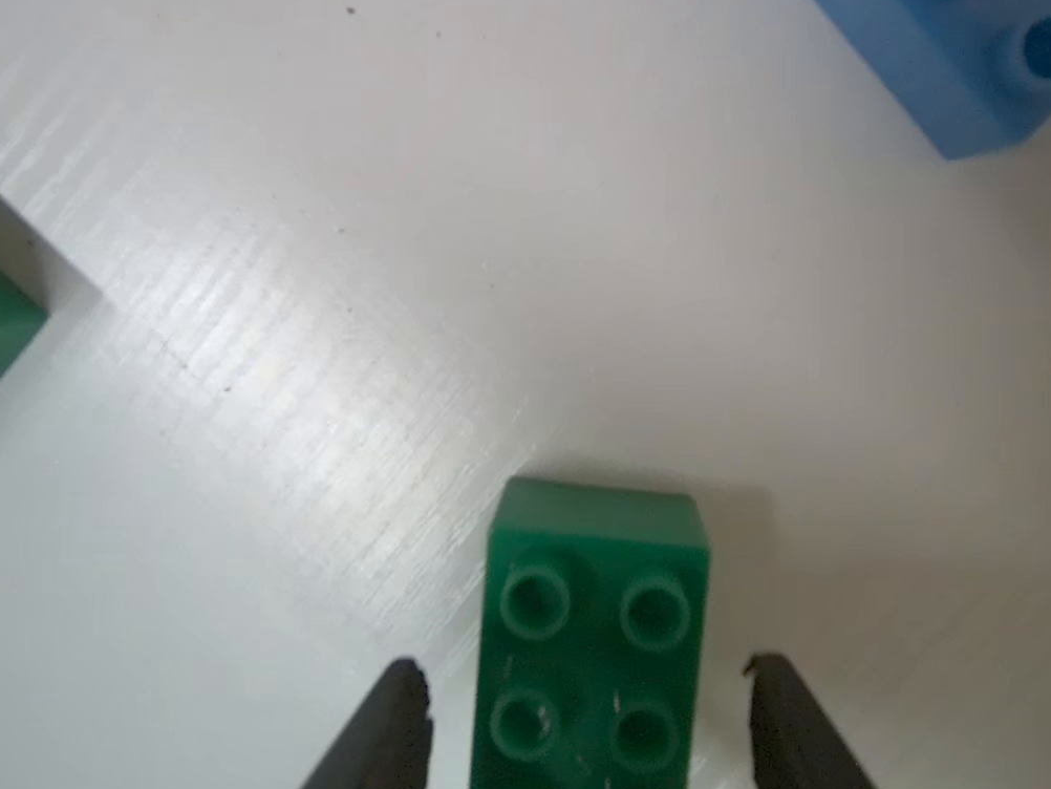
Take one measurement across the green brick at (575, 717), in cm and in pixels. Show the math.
Actual size ≈ 2.9 cm
Endpoints: (475, 710), (692, 727)
Size in the image = √((692 − 475)² + (727 − 710)²) = 218 px
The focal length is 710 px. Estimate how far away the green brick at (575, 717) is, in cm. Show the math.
Depth = focal length × actual size ÷ size in the image = 710 × 2.9 ÷ 218 = 9.4 cm
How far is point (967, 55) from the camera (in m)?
0.093
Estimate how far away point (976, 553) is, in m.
0.123
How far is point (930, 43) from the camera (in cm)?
9.3
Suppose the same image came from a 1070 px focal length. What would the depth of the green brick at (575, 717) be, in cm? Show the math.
Depth = focal length × actual size ÷ size in the image = 1070 × 2.9 ÷ 218 = 14.2 cm
